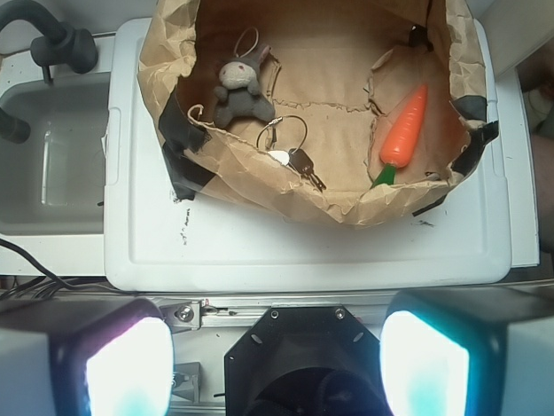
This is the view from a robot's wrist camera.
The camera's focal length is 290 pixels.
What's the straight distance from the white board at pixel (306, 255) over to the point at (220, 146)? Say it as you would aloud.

fifteen centimetres

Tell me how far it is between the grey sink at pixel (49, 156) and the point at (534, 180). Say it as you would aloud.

fifty-three centimetres

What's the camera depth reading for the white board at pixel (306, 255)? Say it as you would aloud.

twenty-eight centimetres

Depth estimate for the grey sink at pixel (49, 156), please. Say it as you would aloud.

thirty centimetres

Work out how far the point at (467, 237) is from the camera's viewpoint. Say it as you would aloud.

twenty-nine centimetres

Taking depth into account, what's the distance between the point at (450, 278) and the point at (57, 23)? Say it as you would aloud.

forty-seven centimetres

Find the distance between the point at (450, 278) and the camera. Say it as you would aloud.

twenty-eight centimetres

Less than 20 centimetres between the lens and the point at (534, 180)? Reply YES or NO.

NO

